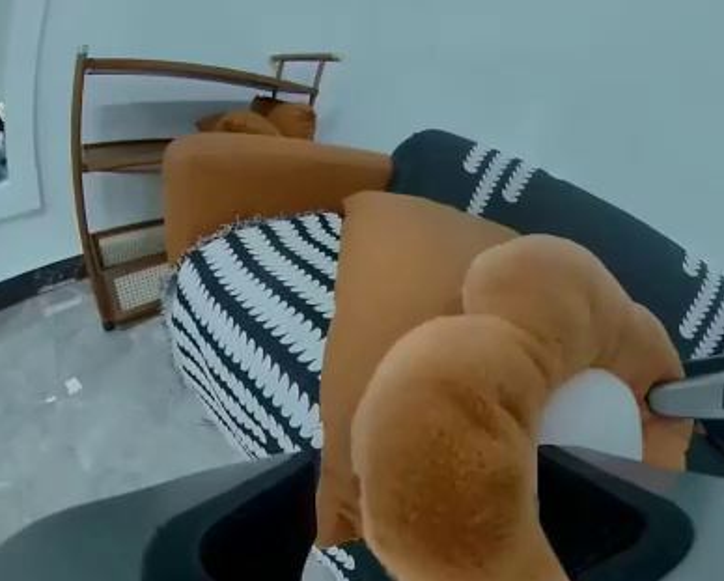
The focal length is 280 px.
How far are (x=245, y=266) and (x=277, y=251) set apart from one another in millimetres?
59

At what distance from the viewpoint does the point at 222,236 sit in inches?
17.56

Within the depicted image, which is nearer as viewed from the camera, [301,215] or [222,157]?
[222,157]

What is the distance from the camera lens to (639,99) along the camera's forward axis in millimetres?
383

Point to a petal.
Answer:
(458, 490)

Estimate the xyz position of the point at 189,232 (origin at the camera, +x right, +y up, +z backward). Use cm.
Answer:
(-28.7, 9.7, -45.5)

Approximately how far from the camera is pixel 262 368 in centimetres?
28.2

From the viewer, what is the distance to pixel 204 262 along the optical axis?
39.1cm

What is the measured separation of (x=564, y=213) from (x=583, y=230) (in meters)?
0.058

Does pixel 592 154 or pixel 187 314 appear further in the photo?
pixel 592 154

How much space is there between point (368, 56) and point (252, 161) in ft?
2.316

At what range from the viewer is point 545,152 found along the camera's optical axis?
568 millimetres

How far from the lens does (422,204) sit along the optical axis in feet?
1.439

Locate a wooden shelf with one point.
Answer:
(127, 157)

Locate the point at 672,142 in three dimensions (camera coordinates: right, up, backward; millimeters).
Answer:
(653, 361, -354)

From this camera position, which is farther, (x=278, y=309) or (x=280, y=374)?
(x=278, y=309)

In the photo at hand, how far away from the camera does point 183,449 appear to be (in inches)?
18.84

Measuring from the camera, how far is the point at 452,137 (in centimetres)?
68.7

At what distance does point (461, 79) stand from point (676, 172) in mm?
604
